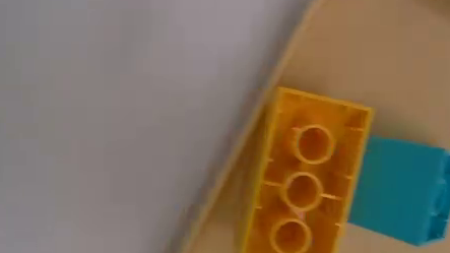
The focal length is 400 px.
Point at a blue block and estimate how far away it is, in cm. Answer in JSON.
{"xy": [402, 189], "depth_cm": 13.2}
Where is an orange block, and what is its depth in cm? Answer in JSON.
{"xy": [302, 191], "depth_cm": 13.8}
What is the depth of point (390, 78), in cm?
15.3
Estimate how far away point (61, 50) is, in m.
0.157
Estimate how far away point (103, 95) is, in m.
0.157
